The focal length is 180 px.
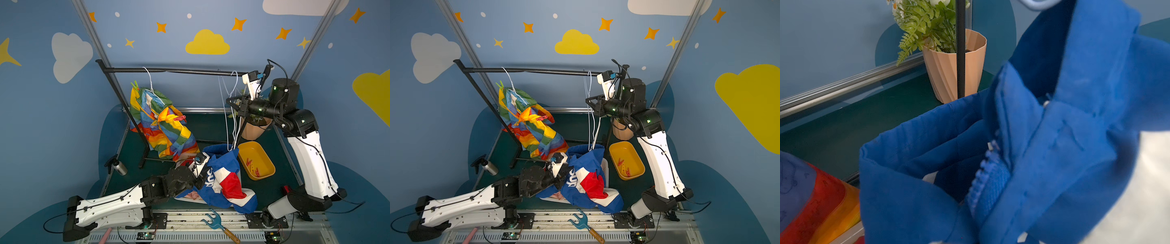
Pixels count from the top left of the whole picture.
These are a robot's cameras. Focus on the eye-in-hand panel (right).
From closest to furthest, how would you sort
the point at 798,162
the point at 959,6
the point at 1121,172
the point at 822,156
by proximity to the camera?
1. the point at 1121,172
2. the point at 798,162
3. the point at 959,6
4. the point at 822,156

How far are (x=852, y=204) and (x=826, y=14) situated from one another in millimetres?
471

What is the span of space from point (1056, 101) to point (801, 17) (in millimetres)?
614

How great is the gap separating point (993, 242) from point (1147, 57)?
0.295 ft

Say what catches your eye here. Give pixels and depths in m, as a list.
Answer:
- blue jacket (1075, 117): 0.060 m

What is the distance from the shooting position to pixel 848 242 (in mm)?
218

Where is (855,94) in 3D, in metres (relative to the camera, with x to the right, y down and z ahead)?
(-0.375, -0.079, 0.576)

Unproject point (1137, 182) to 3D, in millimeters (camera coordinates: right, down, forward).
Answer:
(59, 20, 60)

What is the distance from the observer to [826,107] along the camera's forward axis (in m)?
0.533

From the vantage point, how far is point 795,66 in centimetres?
46.7

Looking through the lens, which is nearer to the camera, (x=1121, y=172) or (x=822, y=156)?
(x=1121, y=172)

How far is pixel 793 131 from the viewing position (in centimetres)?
47.6

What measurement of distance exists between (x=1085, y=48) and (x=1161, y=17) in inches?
21.84

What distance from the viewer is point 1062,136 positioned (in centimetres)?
6.0

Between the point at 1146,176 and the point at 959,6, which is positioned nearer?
the point at 1146,176

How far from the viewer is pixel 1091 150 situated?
0.059 meters

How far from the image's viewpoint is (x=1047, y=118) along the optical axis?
6.0 centimetres

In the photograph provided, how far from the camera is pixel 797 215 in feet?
0.535
